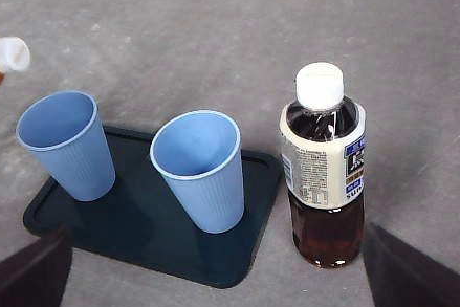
The real-world width of the bottle at pixel 324,123 is close to 58mm.
Of the tray and the bottle at pixel 324,123, the lower depth value goes to the bottle.
